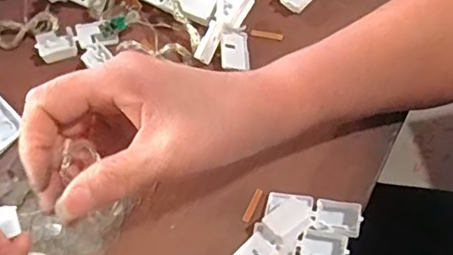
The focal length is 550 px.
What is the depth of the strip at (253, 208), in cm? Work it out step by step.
Endpoints: (261, 189), (246, 223)
Physical size ≈ 2.3 cm
Size in pixels = √((261 − 246)² + (223 − 189)²) = 37 px
Distance from the camera = focal length × physical size ÷ size in pixels = 550 × 2.3 ÷ 37 = 34.2 cm
